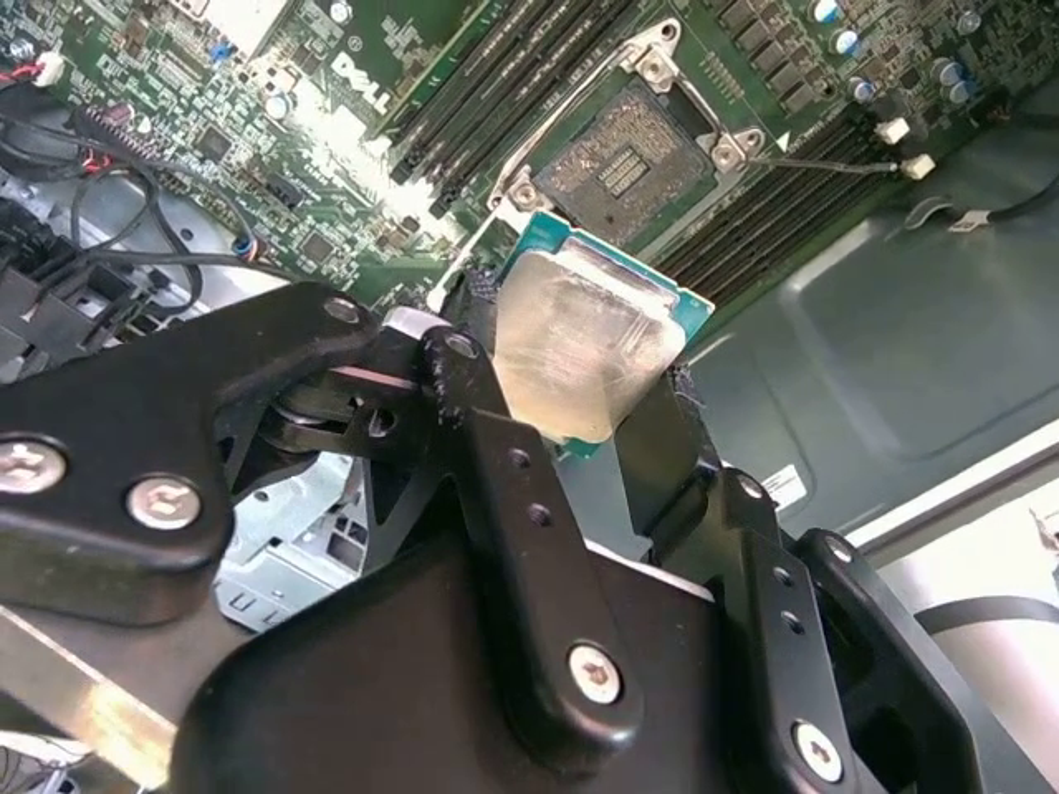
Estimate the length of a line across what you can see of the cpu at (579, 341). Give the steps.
Physical size ≈ 4.1 cm
Edges: (498, 295), (653, 383)
Size in pixels = sqrt((653 - 498)^2 + (383 - 295)^2) = 178 px
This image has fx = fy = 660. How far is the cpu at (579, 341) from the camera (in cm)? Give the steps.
Depth = focal length * physical size / size in pixels = 660 * 4.1 / 178 = 15.2 cm
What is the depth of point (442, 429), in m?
0.095
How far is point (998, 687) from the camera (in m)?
0.301
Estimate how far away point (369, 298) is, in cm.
31.5
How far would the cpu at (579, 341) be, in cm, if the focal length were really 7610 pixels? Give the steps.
Depth = focal length * physical size / size in pixels = 7610 * 4.1 / 178 = 175.3 cm
